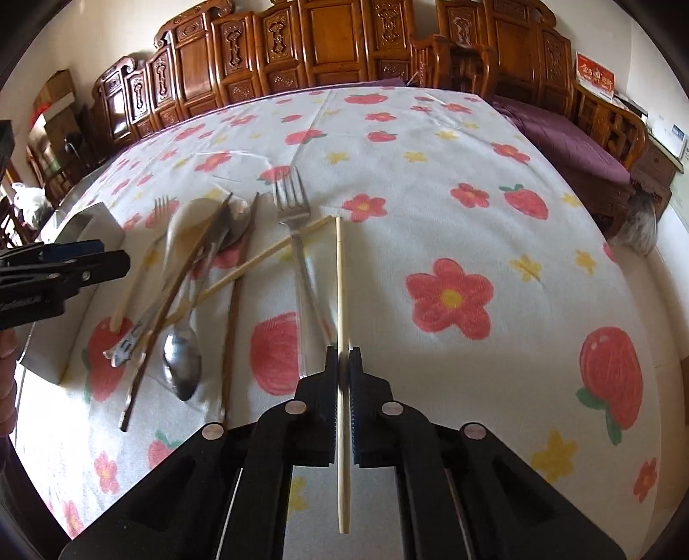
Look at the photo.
how far is the flowered tablecloth at x=452, y=181 from the pale bamboo chopstick at x=341, y=276 in real life
Answer:
roughly 14.7 centimetres
how far is the metal fork at x=297, y=224 from the metal spoon at x=183, y=362 in real life
Answer:
roughly 12.8 centimetres
how far is the point at x=271, y=236 from the point at x=417, y=147 in real life
Answer:
roughly 19.1 centimetres
